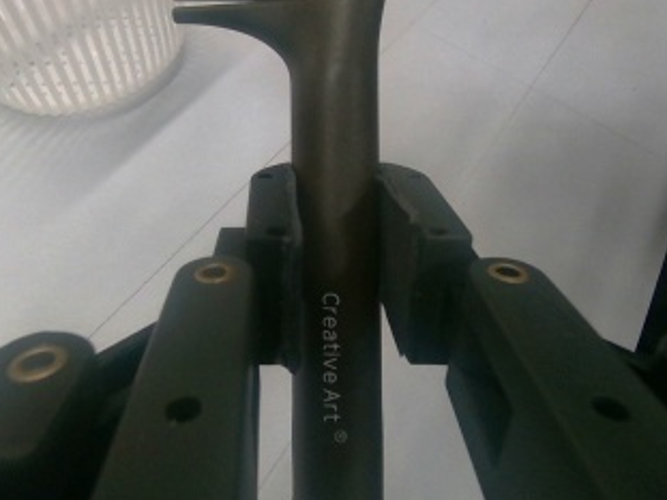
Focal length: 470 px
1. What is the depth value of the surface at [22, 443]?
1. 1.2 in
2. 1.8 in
2
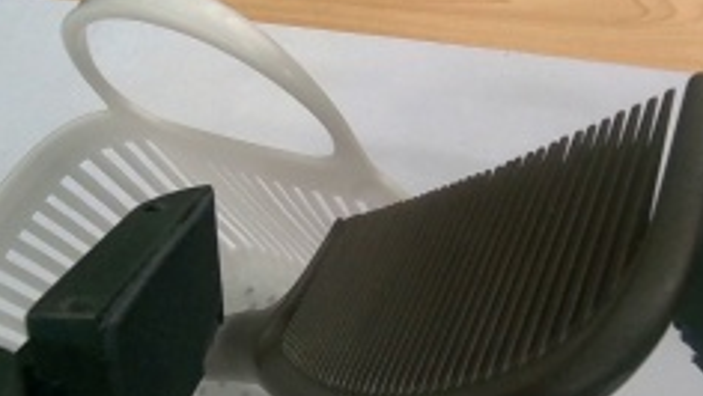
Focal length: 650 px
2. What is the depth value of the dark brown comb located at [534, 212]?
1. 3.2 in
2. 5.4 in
1
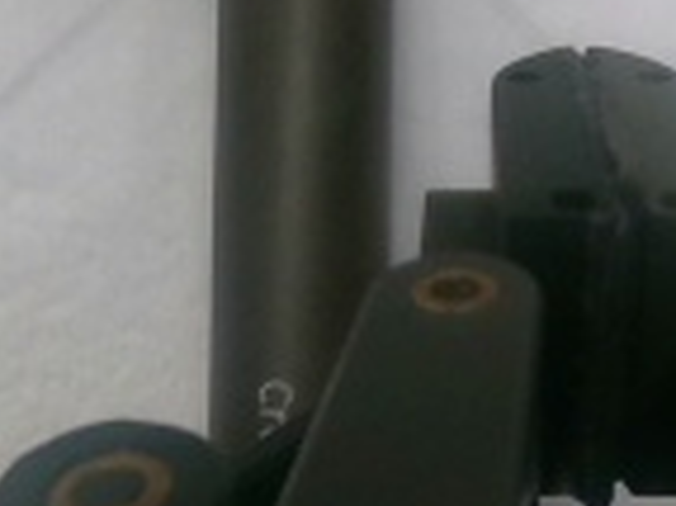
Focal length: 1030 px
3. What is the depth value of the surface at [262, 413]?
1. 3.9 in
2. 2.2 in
1
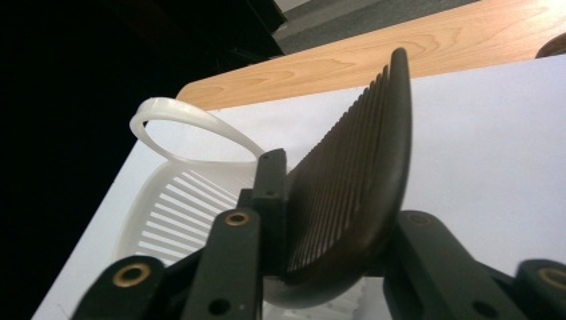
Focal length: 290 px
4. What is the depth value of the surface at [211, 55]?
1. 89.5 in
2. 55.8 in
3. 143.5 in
2
